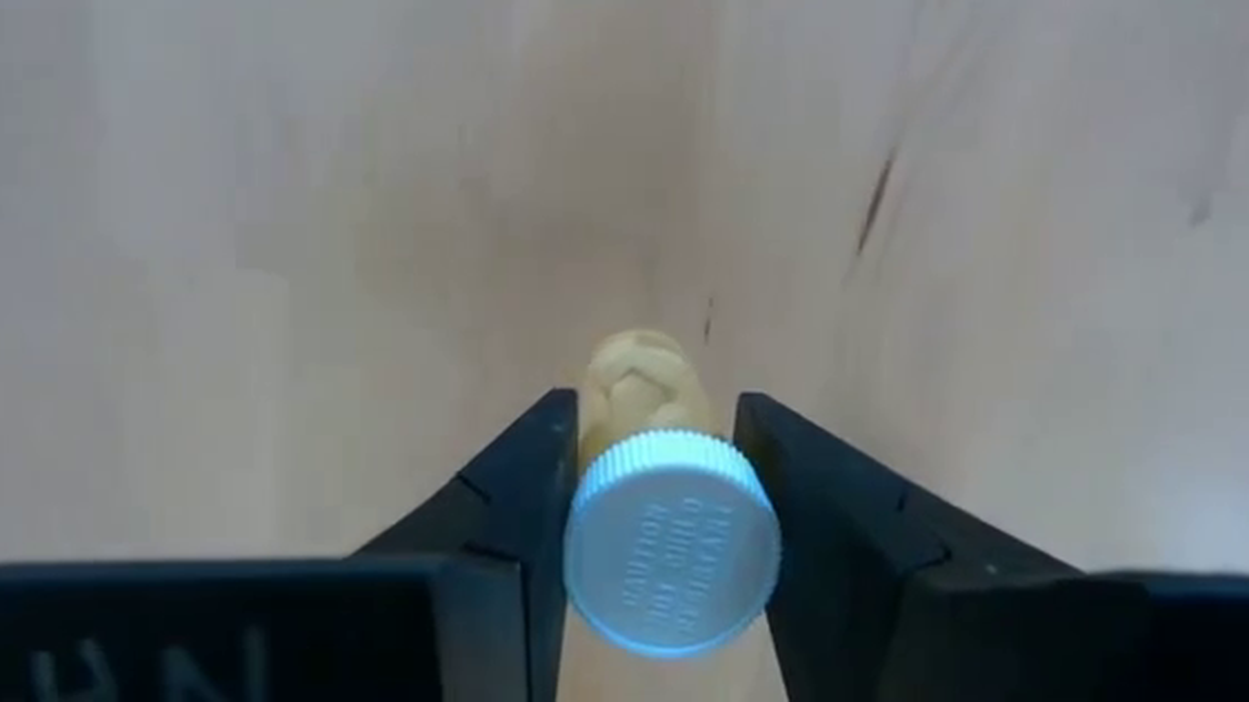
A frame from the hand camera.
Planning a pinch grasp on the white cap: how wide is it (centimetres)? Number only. 2.3
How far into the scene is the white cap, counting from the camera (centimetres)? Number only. 7.6
